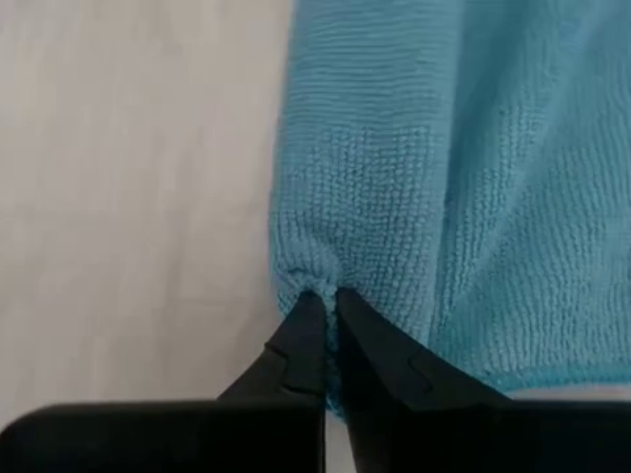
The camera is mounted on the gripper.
the towel located at (318, 273) distance from lens - 0.114 m
3D distance between the cloth located at (364, 210) and the towel located at (318, 273) - 0.022 m
the cloth located at (364, 210) observed depth - 0.118 m
far object the spot at pixel (494, 53) vs the spot at pixel (370, 313) - The spot at pixel (494, 53)
